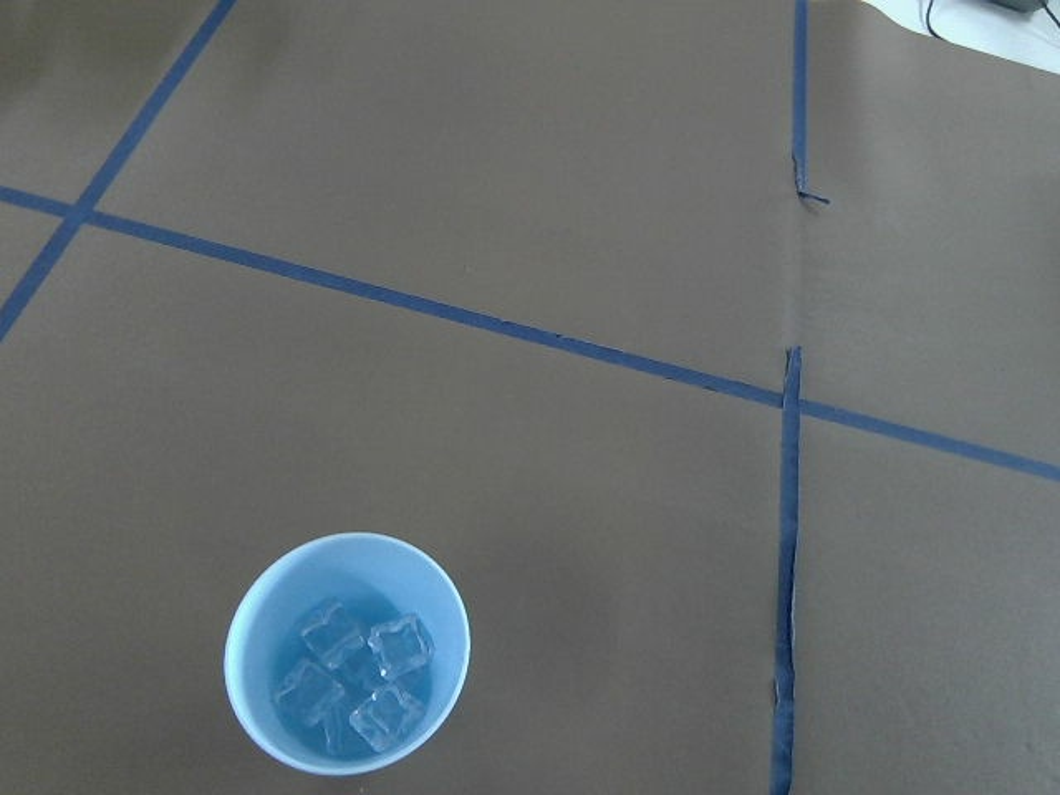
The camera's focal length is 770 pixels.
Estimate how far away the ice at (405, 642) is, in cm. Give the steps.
Actual span ~ 2.2 cm
Endpoints: (376, 656), (426, 633)
Span in pixels = sqrt((426 - 376)**2 + (656 - 633)**2) = 55 px
Distance from the camera = focal length * actual span / span in pixels = 770 * 2.2 / 55 = 30.8 cm
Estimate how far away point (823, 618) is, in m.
0.370
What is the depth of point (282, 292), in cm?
40.9
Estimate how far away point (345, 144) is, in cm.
46.8
